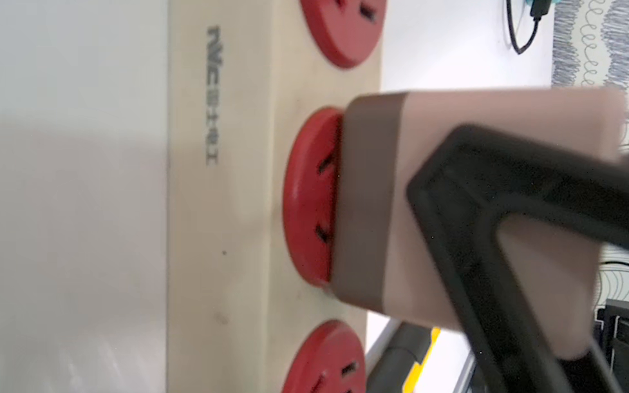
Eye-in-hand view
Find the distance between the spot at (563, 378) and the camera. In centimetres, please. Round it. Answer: roughly 7 cm
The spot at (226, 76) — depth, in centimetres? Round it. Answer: roughly 8 cm
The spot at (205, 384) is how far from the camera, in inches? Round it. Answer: roughly 3 in
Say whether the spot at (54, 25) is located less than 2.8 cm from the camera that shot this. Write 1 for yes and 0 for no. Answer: 0
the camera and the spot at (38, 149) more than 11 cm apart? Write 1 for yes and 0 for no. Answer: 0
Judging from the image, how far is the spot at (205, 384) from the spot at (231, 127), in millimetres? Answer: roughly 48 mm
